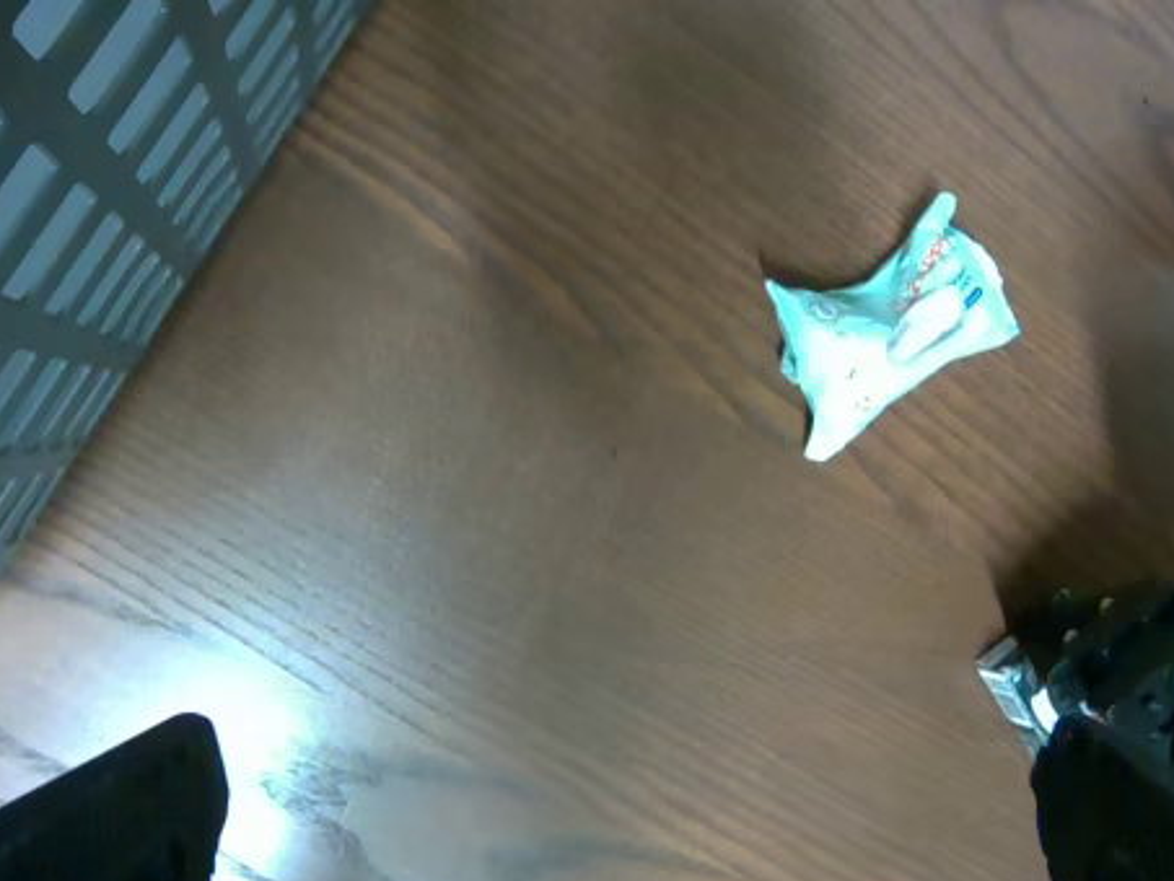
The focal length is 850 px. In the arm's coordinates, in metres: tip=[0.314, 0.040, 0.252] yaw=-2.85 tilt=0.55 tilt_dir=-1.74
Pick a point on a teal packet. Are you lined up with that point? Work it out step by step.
Teal packet: pixel (879, 332)
Going straight down, the gripper lands at: (452, 568)
Error right in the picture ≈ 0.171 m
Error up in the picture ≈ 0.099 m
Picture right, in the arm's axes = (cos(yaw), sin(yaw)) = (cos(-2.85), sin(-2.85)) = (-0.958, -0.287)
Picture up, in the arm's axes = (-sin(yaw), cos(yaw)) = (0.287, -0.958)
Move = error right * picture right + error up * picture up = 0.171 * (-0.958, -0.287) + 0.099 * (0.287, -0.958) = (-0.135, -0.144) m
New position = tip + move = (0.314, 0.040) + (-0.135, -0.144) = (0.179, -0.104) m
Distance to move = sqrt((-0.135)^2 + (-0.144)^2) = 0.197 m
Lined up (within 0.02 m)? 0.197 >= 0.02, so no
